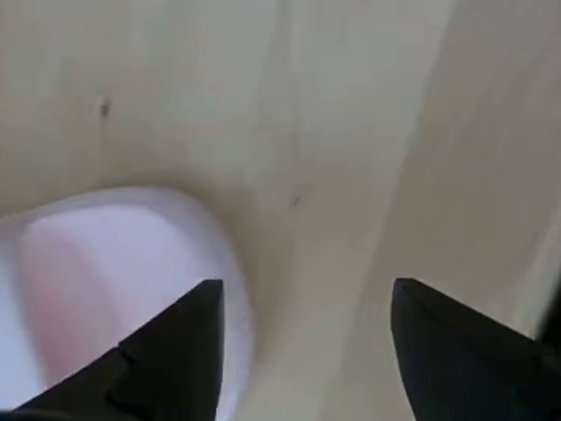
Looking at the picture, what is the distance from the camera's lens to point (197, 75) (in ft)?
0.547

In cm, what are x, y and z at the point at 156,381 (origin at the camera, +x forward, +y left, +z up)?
(6.3, 1.5, -2.1)

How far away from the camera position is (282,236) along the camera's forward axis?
0.561ft

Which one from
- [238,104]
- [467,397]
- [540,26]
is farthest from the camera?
[238,104]

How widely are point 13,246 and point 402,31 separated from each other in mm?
127

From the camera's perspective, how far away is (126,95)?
17.3 centimetres

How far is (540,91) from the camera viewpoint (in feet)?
0.488

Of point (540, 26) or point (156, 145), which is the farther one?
point (156, 145)

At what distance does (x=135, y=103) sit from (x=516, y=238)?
0.412 feet

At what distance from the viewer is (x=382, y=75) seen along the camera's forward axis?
156mm

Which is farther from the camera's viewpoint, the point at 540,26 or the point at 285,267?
the point at 285,267

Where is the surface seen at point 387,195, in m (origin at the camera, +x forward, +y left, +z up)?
(0.162, -0.032, 0.004)

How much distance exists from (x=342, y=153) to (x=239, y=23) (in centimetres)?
5.1

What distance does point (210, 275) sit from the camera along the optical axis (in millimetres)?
167

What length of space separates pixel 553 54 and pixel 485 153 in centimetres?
3.1

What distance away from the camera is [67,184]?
18.4 cm

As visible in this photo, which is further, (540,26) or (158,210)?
(158,210)

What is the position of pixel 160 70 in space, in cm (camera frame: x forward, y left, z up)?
(16.9, 3.9, 4.6)

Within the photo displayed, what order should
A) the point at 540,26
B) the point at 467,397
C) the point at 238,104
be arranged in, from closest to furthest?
the point at 467,397, the point at 540,26, the point at 238,104

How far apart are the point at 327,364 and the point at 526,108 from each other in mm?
99

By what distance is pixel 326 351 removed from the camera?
0.176m

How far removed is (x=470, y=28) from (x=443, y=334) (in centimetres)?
10.1

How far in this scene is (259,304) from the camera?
177 millimetres
